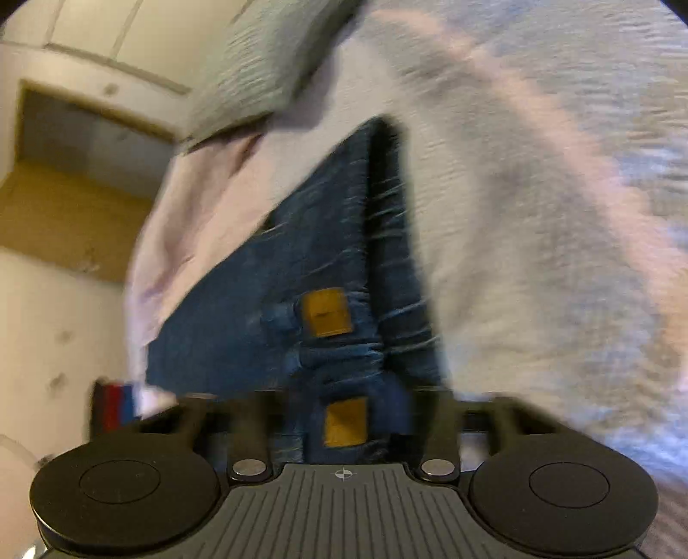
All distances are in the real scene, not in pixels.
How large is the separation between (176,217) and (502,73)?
0.651 metres

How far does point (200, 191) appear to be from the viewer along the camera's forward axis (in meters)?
0.560

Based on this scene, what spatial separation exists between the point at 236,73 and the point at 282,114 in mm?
91

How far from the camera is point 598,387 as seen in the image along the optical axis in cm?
7.9

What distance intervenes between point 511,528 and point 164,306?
0.800 meters

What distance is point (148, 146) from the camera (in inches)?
92.45

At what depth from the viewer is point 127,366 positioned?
1.790 metres

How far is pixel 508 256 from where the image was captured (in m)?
0.118

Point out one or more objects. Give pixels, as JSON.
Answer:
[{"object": "waistband", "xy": [344, 344]}]

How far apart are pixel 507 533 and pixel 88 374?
7.450 ft

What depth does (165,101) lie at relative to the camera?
4.876 feet

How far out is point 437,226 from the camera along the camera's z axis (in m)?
0.149

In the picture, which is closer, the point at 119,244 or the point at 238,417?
the point at 238,417

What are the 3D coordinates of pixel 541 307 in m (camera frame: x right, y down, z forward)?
(0.077, 0.002, 0.104)

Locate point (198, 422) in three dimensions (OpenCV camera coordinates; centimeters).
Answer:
(-3.5, 3.1, 7.2)

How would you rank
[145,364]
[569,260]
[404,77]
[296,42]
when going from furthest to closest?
1. [145,364]
2. [296,42]
3. [404,77]
4. [569,260]

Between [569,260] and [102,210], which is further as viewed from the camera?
[102,210]

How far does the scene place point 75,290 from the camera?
1.658 m
